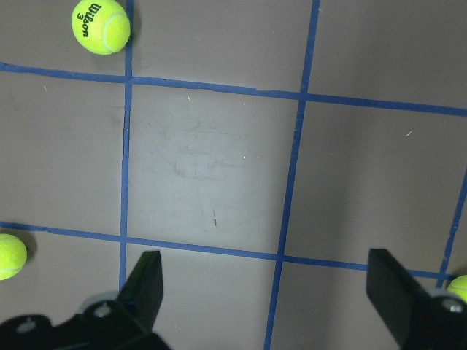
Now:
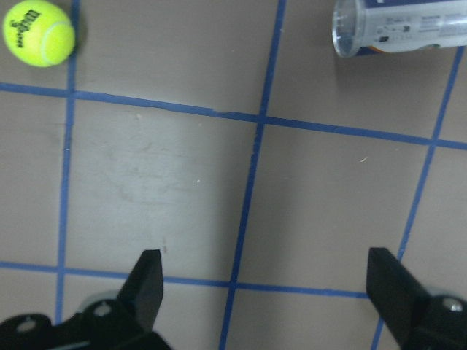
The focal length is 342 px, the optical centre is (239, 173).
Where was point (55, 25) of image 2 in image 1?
[113, 16]
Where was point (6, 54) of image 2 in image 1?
[74, 44]
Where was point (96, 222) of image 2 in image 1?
[153, 196]
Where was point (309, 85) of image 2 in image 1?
[350, 60]
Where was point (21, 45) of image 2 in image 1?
[87, 35]
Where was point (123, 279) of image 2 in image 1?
[177, 249]
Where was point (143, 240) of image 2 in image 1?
[195, 213]
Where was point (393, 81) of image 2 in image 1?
[439, 51]
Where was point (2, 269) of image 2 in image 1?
[75, 237]
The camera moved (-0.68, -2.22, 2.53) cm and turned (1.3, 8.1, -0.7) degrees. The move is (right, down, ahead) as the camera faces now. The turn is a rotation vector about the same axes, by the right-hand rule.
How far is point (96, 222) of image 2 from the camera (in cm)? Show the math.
Same point in image 1: (153, 196)
Lens distortion: small
Corrected for the turn = (153, 196) rotated by (-1.3, -8.1, 0.7) degrees = (99, 204)
Disparity in y = 204 - 222 = -18 px
Pixels from centre = 204 - 173 = 31 px
Depth = (focal length * move down - pixels from centre * move ahead) / disparity = (342 * (-2.22) - 31 * 2.53) / (-18) = (-759.24 - 78.43) / (-18) = -837.67 / (-18) = 46.5 cm
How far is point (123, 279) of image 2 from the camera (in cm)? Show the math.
Same point in image 1: (177, 249)
Lens distortion: small
Corrected for the turn = (177, 249) rotated by (-1.3, -8.1, 0.7) degrees = (124, 259)
Disparity in y = 259 - 279 = -20 px
Pixels from centre = 259 - 173 = 86 px
Depth = (focal length * move down - pixels from centre * move ahead) / disparity = (342 * (-2.22) - 86 * 2.53) / (-20) = (-759.24 - 217.58) / (-20) = -976.82 / (-20) = 48.8 cm
